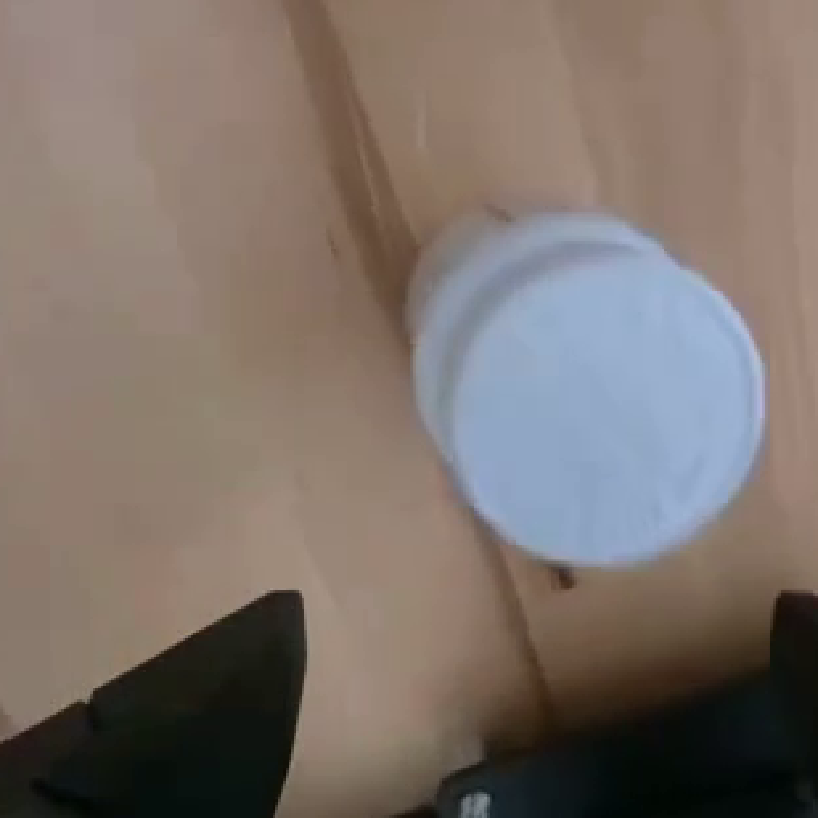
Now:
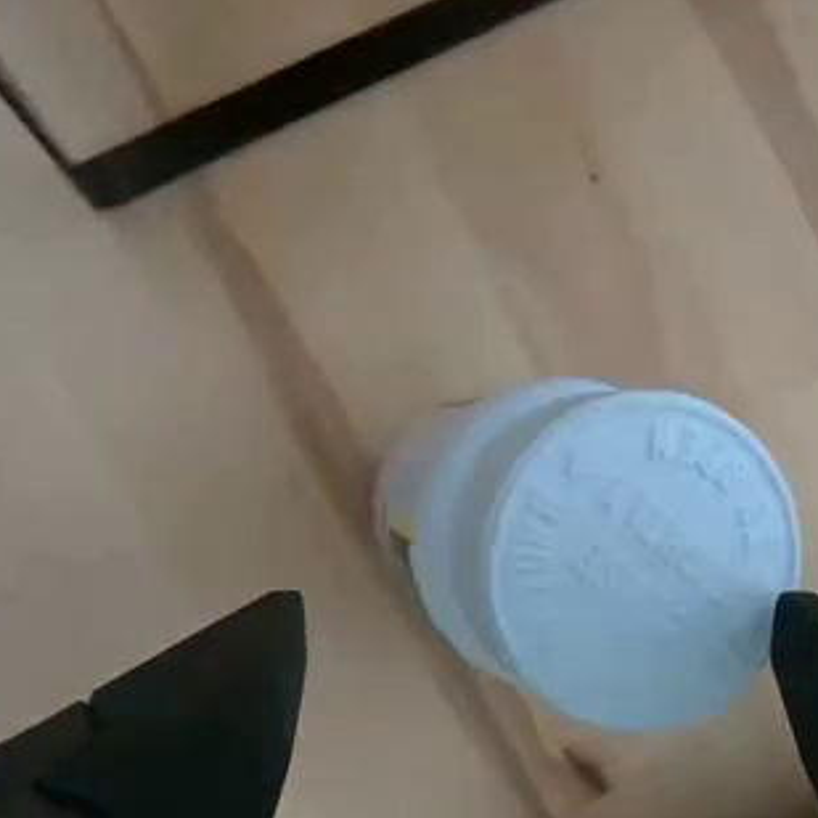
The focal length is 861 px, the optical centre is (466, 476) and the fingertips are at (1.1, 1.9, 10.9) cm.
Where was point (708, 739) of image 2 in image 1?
[683, 559]
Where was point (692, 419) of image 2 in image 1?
[680, 303]
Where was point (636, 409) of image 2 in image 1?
[618, 281]
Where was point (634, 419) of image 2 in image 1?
[622, 294]
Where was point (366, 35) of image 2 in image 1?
out of view
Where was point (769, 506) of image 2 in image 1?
[738, 390]
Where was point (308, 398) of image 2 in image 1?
[358, 164]
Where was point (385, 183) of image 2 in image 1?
out of view
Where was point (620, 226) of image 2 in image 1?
[724, 45]
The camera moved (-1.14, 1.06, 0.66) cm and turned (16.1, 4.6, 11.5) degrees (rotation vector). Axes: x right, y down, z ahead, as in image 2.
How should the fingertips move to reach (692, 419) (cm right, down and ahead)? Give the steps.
Match in image 1: (680, 303)
Lens distortion: small
Without the rotation = (680, 303) rotated by (-16.1, -4.6, -11.5) degrees = (591, 516)
Parallax in x = 591 - 692 = -101 px
Pixels from centre = 591 - 466 = 125 px
Depth = (focal length * move right - pixels from centre * move ahead) / parallax = (861 * (-1.14) - 125 * 0.66) / (-101) = (-981.54 - 82.5) / (-101) = -1064.04 / (-101) = 10.5 cm
Right of the camera = (x - centre x) * depth / focal length = (692 - 466) * 10.5 / 861 = 2.8 cm
Down from the camera = (y - centre y) * depth / focal length = (419 - 476) * 10.5 / 861 = -0.7 cm
From the fingertips = (right, down, depth) - fingertips = (2.8, -0.7, 10.5) - (1.1, 1.9, 10.9) = (1.7, -2.6, -0.4) cm
Would the fingertips close on that exact spot? no
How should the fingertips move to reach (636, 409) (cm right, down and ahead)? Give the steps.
Match in image 1: (618, 281)
Lens distortion: small
Without the rotation = (618, 281) rotated by (-16.1, -4.6, -11.5) degrees = (528, 507)
Parallax in x = 528 - 636 = -108 px
Pixels from centre = 528 - 466 = 62 px
Depth = (focal length * move right - pixels from centre * move ahead) / parallax = (861 * (-1.14) - 62 * 0.66) / (-108) = (-981.54 - 40.92) / (-108) = -1022.46 / (-108) = 9.5 cm
Right of the camera = (x - centre x) * depth / focal length = (636 - 466) * 9.5 / 861 = 1.9 cm
Down from the camera = (y - centre y) * depth / focal length = (409 - 476) * 9.5 / 861 = -0.7 cm
From the fingertips = (right, down, depth) - fingertips = (1.9, -0.7, 9.5) - (1.1, 1.9, 10.9) = (0.8, -2.6, -1.4) cm
Would the fingertips close on that exact spot? no
